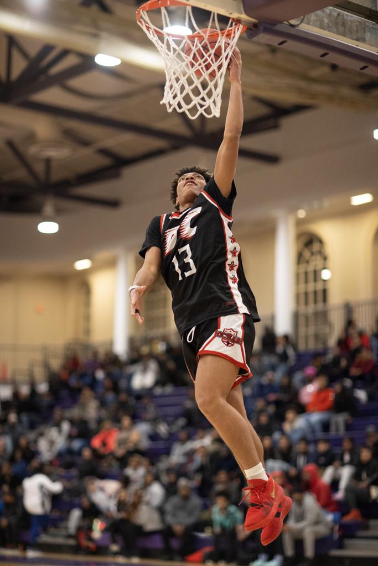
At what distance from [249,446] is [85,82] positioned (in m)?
15.2

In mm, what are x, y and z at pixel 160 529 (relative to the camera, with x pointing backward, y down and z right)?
(-14336, 4167, -486)

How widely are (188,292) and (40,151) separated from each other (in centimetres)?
1696

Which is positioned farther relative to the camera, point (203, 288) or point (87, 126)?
point (87, 126)

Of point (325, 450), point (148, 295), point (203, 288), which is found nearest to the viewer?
point (203, 288)

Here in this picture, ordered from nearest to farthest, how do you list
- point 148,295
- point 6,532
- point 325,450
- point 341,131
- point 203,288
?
point 203,288 → point 325,450 → point 6,532 → point 341,131 → point 148,295

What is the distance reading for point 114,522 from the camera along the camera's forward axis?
47.9 feet

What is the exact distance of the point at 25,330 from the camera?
104 ft

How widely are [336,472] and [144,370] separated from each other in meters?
9.64

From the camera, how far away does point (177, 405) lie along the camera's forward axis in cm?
2081

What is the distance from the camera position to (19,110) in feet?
65.6

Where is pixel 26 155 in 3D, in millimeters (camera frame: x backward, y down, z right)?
(-25500, -3852, -4875)

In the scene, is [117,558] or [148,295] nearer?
[117,558]

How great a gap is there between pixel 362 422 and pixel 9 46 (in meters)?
9.98

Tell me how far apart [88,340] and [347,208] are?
12610 millimetres

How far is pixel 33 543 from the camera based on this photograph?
16.2 metres

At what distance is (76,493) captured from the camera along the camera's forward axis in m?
16.6

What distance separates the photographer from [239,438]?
4777 millimetres

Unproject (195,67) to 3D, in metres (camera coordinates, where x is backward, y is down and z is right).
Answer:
(-5.79, -1.47, 0.04)

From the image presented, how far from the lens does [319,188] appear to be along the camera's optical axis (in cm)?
2059

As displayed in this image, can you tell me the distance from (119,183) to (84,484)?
12479 mm

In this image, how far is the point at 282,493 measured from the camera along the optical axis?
4.93 metres

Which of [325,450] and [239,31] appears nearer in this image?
[239,31]
